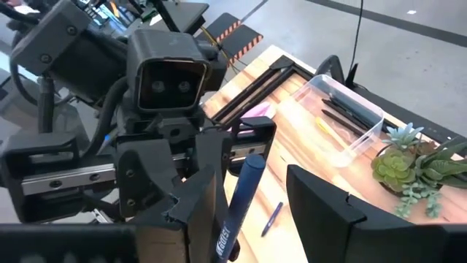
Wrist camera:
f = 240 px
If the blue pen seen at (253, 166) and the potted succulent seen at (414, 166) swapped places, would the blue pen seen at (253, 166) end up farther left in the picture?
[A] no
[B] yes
[A]
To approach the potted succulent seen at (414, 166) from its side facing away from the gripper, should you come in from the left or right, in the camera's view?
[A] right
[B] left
[A]
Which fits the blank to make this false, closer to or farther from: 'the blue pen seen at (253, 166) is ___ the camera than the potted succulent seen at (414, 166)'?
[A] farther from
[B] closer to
[A]
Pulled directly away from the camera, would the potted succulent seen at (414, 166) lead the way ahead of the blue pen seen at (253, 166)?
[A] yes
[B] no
[A]
